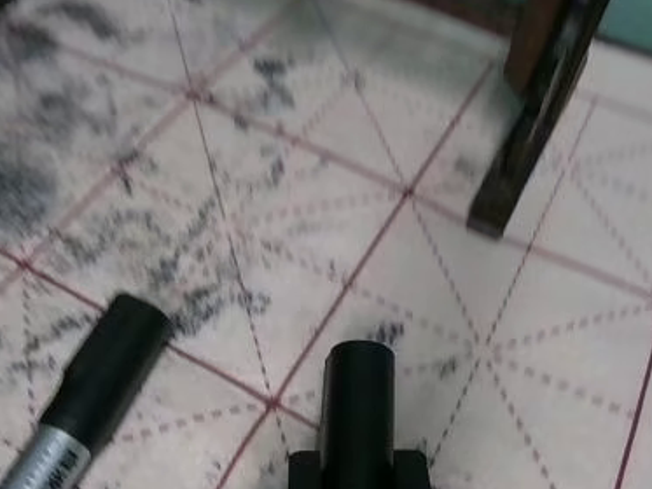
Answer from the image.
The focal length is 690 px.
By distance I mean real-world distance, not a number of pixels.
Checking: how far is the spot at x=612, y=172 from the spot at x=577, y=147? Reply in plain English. The spot at x=612, y=172 and the spot at x=577, y=147 sit about 1.8 centimetres from each other.
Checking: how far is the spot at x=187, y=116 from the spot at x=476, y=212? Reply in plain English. The spot at x=187, y=116 and the spot at x=476, y=212 sit about 12.4 centimetres from each other.
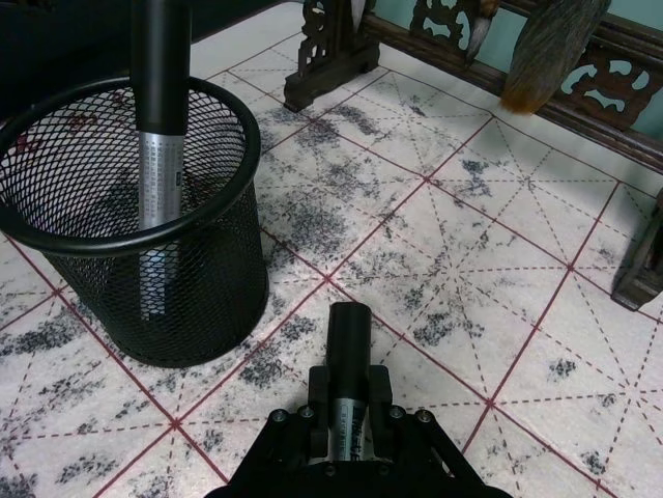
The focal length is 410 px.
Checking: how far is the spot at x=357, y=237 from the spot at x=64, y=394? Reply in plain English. The spot at x=357, y=237 and the spot at x=64, y=394 sit about 16.5 centimetres from each other.
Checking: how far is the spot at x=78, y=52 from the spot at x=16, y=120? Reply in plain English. The spot at x=78, y=52 and the spot at x=16, y=120 sit about 26.8 centimetres from each other.
